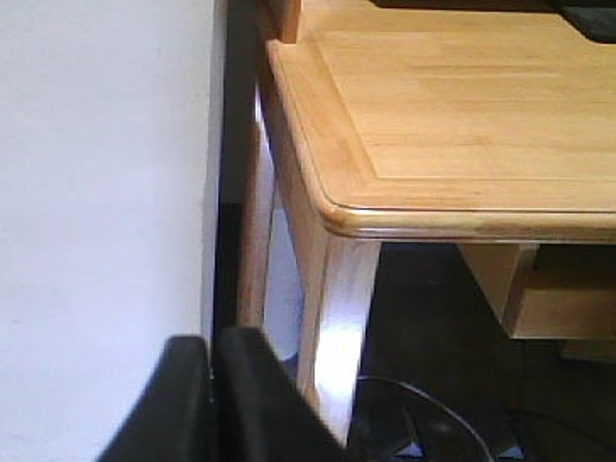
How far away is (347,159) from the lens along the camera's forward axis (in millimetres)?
605

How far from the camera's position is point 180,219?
867 millimetres

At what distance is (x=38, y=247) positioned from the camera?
85.8 centimetres

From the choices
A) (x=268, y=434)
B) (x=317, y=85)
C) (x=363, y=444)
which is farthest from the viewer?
(x=363, y=444)

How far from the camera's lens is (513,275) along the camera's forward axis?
0.619 m

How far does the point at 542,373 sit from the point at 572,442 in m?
0.158

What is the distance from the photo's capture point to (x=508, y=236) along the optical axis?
57.3 centimetres

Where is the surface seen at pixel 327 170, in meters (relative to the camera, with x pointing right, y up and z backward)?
(0.014, 0.042, -0.591)

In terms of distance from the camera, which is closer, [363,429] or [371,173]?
[371,173]

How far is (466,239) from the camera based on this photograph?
0.568m

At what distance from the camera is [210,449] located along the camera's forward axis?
104 mm

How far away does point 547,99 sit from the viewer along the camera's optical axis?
72.5 cm

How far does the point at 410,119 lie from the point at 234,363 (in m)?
0.579

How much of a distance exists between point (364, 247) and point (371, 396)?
91.3 centimetres

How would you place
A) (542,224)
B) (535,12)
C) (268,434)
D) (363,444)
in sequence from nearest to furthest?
(268,434) → (542,224) → (535,12) → (363,444)

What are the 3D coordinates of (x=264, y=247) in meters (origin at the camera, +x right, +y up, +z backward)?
(-0.054, -0.022, -1.052)

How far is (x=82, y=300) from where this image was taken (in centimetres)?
90.4

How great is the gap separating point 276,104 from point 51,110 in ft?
0.731

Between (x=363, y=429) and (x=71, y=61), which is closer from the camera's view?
(x=71, y=61)

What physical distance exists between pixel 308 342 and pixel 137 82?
0.306 m

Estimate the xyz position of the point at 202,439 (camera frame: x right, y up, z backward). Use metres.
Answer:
(-0.012, -0.023, -0.093)

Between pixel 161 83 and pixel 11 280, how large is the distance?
0.279 metres

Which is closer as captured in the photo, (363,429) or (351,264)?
(351,264)
